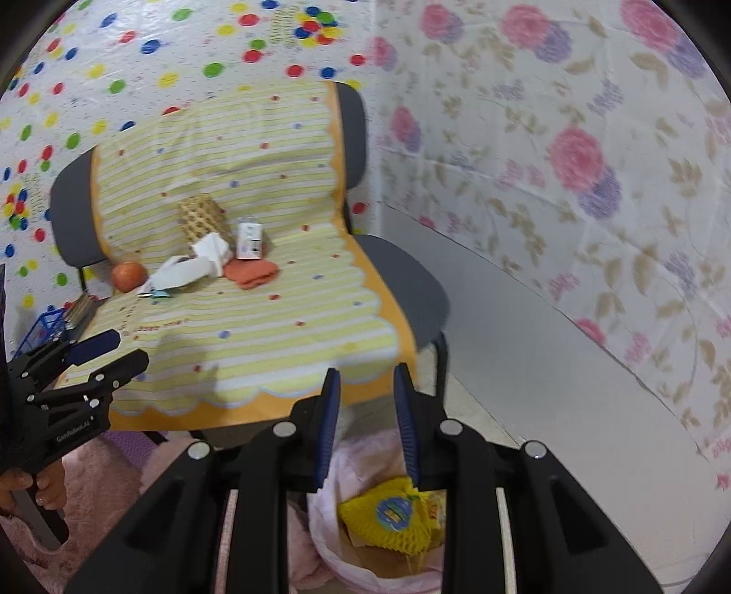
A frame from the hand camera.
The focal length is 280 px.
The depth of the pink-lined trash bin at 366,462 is 41.7 cm.
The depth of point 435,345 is 36.3 cm.
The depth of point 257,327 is 34.1 cm.
